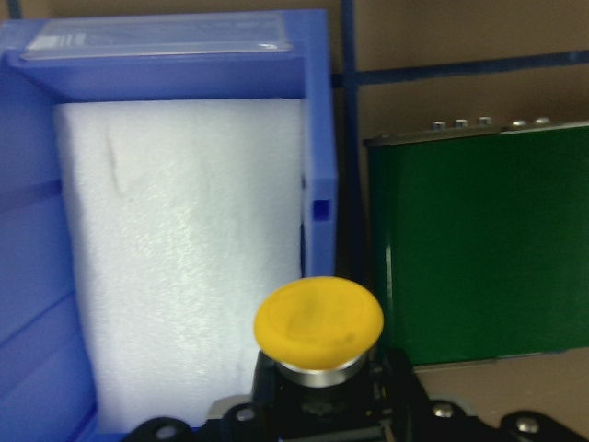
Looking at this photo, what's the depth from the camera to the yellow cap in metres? 0.142 m
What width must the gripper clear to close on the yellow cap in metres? 0.044 m
